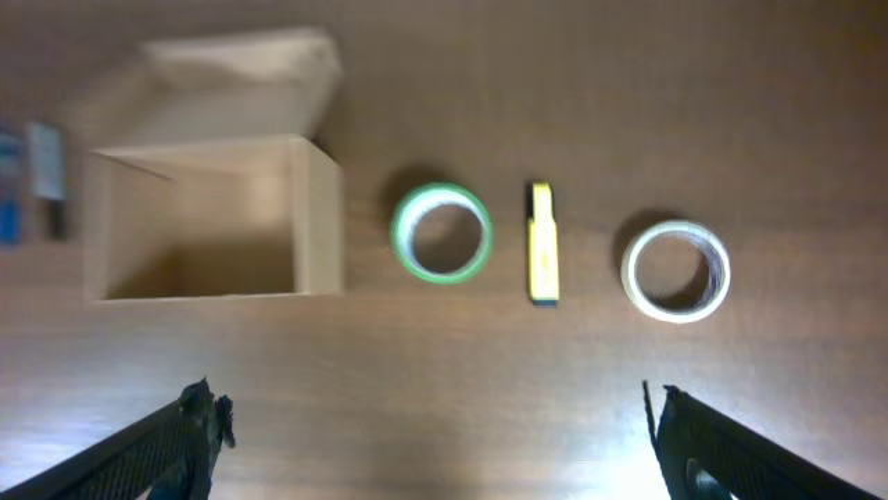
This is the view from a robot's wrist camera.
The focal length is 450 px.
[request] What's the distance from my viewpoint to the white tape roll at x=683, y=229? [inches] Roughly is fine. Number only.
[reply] 16
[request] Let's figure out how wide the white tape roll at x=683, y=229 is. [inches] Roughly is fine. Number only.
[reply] 4
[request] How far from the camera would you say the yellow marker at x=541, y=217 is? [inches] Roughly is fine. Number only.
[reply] 17
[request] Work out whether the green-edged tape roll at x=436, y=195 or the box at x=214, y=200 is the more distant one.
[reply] box
